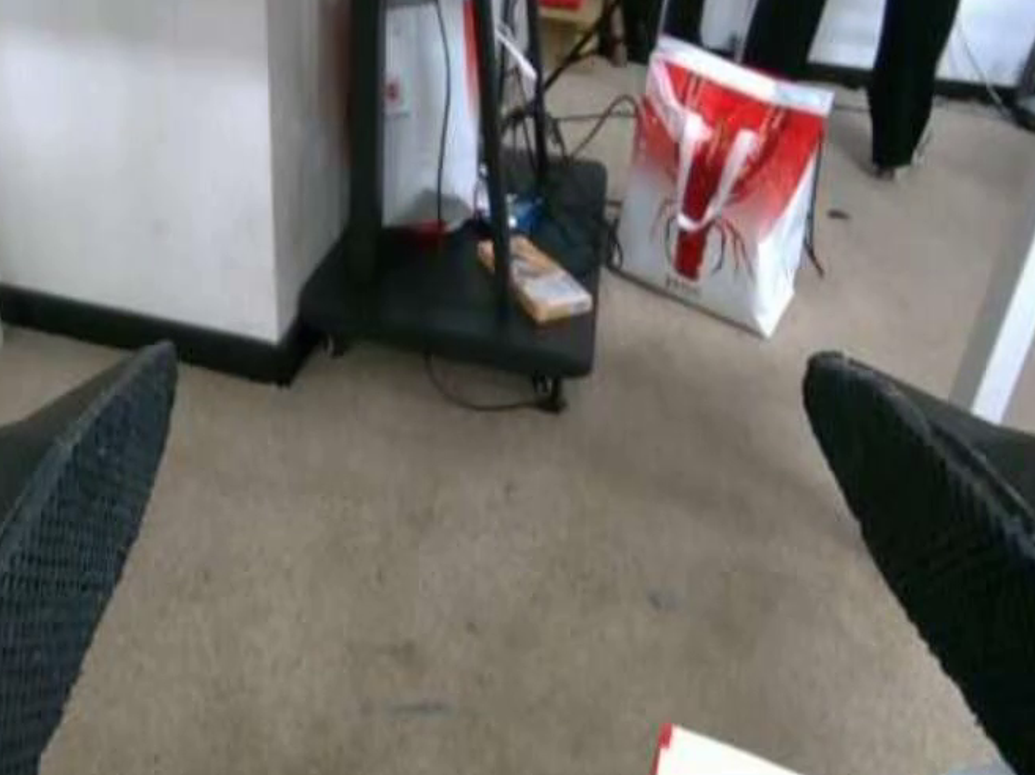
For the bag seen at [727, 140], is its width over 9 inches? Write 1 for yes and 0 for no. 1
